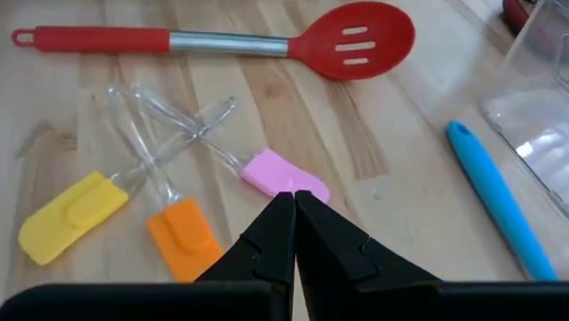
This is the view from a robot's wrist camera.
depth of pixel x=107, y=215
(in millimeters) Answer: 214 millimeters
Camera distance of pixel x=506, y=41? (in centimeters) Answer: 41.0 centimeters
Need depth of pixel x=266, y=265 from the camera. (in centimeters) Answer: 6.4 centimeters
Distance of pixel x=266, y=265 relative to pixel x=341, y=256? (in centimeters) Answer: 1.5 centimeters
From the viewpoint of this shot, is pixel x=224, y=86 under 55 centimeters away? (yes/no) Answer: yes
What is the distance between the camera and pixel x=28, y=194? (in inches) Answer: 8.5 inches
